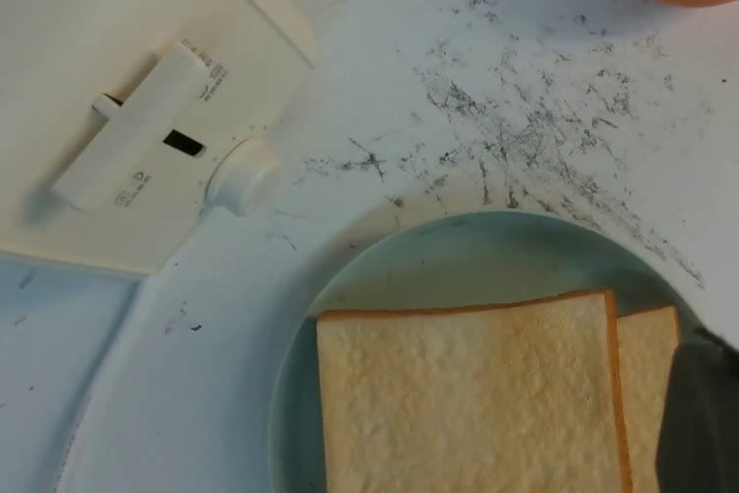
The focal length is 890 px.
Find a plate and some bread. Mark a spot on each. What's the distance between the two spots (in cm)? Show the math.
Plate: pixel (484, 257), depth: about 37.1 cm
Bread: pixel (472, 412), depth: about 32.5 cm
Difference in the image plane: about 5.4 cm
Depth difference = 37.1 - 32.5 = 4.6 cm
Straight-line distance = sqrt(difference in the image plane^2 + depth difference^2) = sqrt(5.4^2 + 4.6^2) = 7.1 cm
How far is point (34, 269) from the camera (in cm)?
38.3
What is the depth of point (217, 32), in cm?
26.0
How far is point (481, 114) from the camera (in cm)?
40.4
